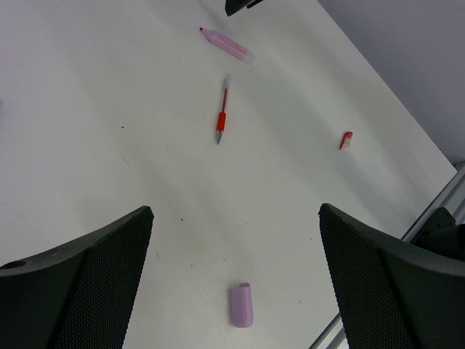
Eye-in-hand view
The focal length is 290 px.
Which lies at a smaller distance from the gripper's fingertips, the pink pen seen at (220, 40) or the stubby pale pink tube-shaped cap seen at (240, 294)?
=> The stubby pale pink tube-shaped cap.
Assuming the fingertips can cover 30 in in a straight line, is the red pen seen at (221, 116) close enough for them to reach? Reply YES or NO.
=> YES.
